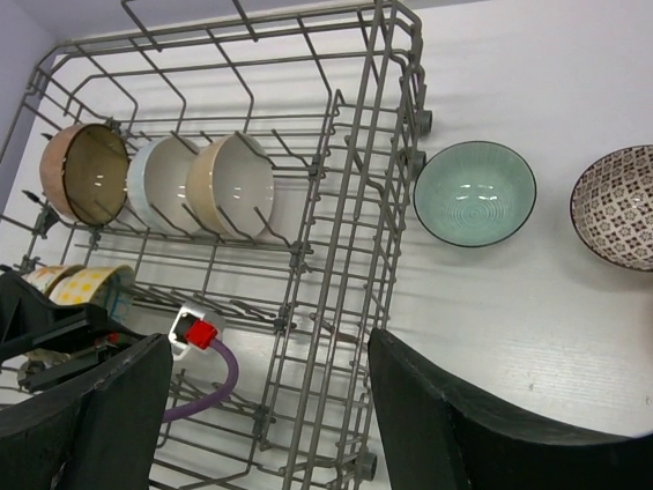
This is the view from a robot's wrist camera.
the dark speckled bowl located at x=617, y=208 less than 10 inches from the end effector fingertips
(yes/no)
no
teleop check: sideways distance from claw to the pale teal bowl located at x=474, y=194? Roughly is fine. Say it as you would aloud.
eight inches to the right
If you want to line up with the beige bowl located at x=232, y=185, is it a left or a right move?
left
